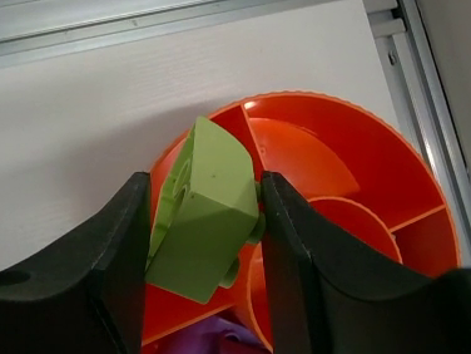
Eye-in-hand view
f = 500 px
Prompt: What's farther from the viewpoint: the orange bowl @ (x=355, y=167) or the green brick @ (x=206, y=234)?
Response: The orange bowl

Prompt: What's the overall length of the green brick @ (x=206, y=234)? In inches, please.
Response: 1.8 in

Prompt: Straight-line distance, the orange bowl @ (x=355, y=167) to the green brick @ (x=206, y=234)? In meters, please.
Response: 0.161 m

